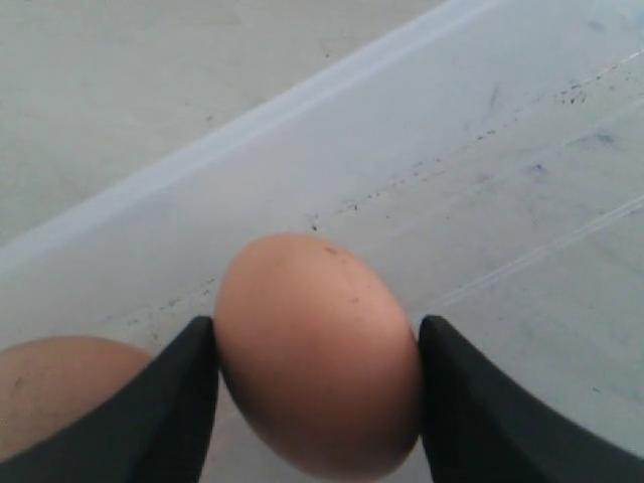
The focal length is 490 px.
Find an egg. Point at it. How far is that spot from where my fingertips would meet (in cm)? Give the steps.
Where the fingertips would meet: at (318, 352), depth: about 12.0 cm
Egg: at (316, 341), depth: about 9.5 cm
Forward = object depth - fingertip depth = 9.5 - 12.0 = -2.5 cm
Right of the fingertips: about 0.0 cm
Down from the fingertips: about -0.9 cm
Straight-line distance = sqrt(forward^2 + right^2 + down^2) = sqrt((-2.5)^2 + 0.0^2 + (-0.9)^2) = 2.7 cm
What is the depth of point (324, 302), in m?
0.10
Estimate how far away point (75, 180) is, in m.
0.17
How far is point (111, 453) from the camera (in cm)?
6.7
